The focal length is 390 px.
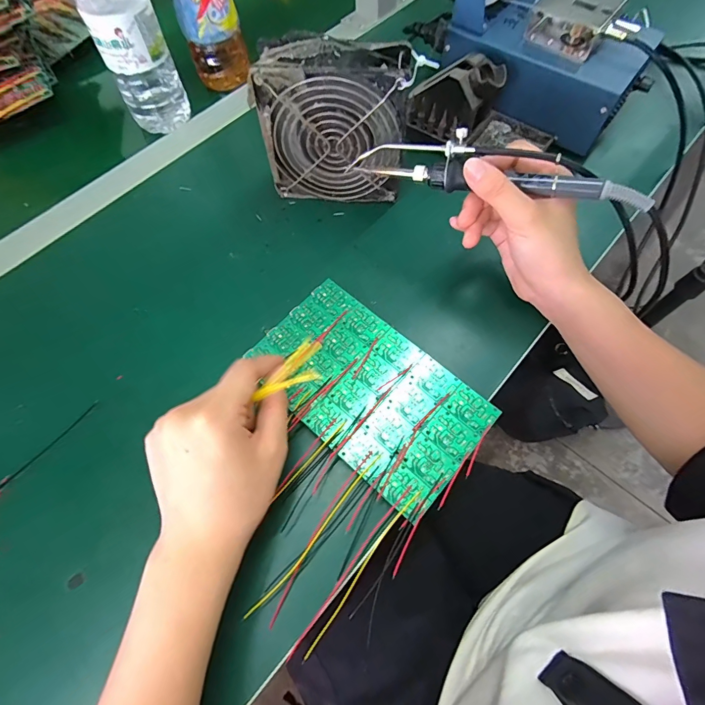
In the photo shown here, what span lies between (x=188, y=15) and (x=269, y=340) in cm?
37.0

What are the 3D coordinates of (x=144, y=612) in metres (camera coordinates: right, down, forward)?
(-0.109, 0.136, 0.205)

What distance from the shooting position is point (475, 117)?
38.1 cm

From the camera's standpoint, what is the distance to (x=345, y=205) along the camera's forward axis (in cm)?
38.2

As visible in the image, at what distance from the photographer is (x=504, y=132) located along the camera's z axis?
41.6 centimetres

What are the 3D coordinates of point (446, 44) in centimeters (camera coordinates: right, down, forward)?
(9.7, -31.6, 40.1)

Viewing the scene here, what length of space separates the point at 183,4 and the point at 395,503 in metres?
0.519

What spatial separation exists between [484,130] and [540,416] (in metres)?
0.727

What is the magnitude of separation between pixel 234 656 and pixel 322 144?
37.6 centimetres

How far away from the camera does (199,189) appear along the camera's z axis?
396 mm

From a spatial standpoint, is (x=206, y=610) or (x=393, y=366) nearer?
(x=206, y=610)

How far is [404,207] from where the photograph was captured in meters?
0.374

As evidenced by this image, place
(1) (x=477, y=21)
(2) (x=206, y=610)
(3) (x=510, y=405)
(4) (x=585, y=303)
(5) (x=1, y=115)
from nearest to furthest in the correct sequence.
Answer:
(2) (x=206, y=610)
(4) (x=585, y=303)
(1) (x=477, y=21)
(5) (x=1, y=115)
(3) (x=510, y=405)

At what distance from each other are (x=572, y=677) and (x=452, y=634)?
0.423 ft

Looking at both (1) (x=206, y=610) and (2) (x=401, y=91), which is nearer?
(1) (x=206, y=610)

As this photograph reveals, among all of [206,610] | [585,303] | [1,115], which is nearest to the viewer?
[206,610]

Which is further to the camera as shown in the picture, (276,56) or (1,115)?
(1,115)

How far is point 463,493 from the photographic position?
41.3 centimetres

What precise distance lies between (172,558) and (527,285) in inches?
11.69

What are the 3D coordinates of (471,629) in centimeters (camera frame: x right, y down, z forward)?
(10.3, 24.2, 34.1)

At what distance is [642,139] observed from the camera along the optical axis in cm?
42.7

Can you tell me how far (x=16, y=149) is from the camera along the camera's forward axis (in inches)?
19.06

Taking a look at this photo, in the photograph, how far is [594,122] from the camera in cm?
37.1
